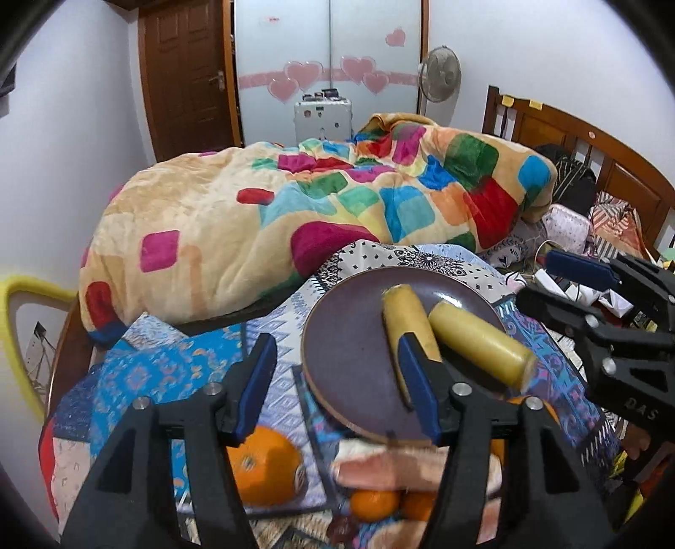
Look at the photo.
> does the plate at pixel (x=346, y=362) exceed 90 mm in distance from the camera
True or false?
True
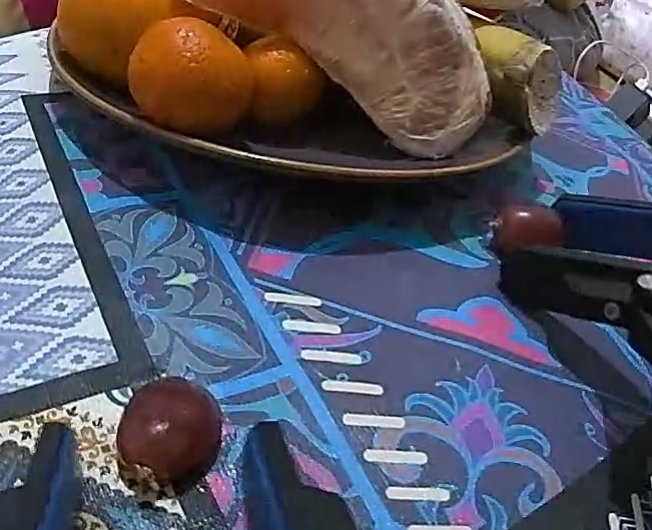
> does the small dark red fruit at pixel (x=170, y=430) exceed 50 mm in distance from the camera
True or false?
True
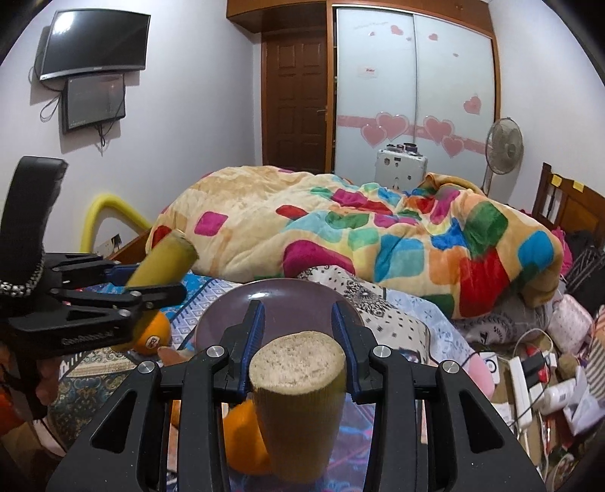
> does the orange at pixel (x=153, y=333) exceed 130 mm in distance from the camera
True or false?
True
